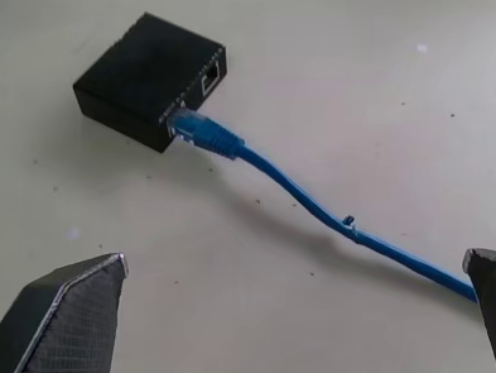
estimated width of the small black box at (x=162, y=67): 5.7 cm
